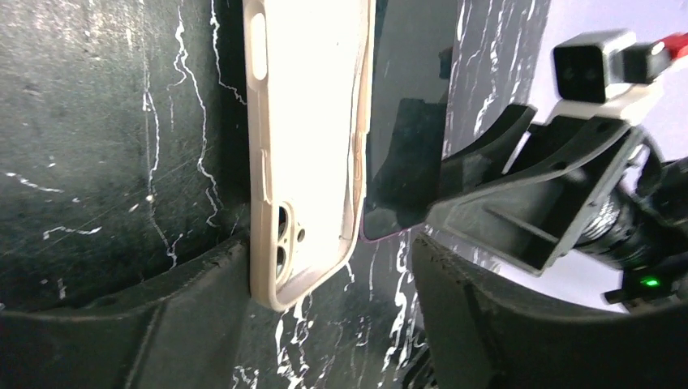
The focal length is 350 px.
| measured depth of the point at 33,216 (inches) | 3.5 |
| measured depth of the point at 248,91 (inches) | 4.4 |
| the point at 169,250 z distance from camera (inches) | 4.8 |
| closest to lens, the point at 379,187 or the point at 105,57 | point at 105,57 |
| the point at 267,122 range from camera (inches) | 4.4 |
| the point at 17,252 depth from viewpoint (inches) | 3.5 |
